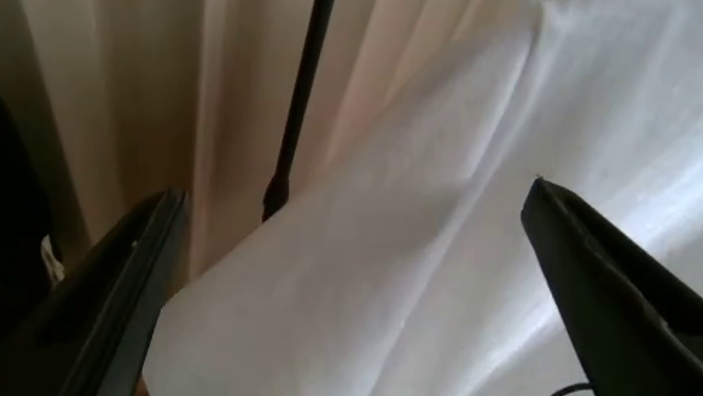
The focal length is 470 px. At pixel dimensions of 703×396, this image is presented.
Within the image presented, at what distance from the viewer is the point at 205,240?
3.284 feet

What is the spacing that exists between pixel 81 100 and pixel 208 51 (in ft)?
0.596

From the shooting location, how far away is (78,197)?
25.98 inches

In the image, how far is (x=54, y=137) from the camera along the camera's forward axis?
0.567 m

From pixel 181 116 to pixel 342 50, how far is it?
31.0 centimetres

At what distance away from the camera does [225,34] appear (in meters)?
0.646

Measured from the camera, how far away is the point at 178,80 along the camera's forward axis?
25.44 inches

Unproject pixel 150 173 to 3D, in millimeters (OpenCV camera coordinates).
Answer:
(-334, -41, 743)

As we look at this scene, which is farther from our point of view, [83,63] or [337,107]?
[337,107]

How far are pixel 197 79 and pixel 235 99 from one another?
8.6cm

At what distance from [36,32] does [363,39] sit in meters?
0.525

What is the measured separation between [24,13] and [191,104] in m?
0.255

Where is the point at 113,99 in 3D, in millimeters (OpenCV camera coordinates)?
(-317, -132, 596)

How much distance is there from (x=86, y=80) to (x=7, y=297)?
321mm

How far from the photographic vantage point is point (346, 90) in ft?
3.057

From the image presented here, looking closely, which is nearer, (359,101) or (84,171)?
(84,171)

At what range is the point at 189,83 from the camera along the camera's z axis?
0.664 m

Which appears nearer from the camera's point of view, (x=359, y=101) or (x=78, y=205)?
(x=78, y=205)

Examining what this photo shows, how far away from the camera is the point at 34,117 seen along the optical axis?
1.740ft

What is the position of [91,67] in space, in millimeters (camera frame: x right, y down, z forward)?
(-319, -160, 548)

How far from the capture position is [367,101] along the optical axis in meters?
1.016
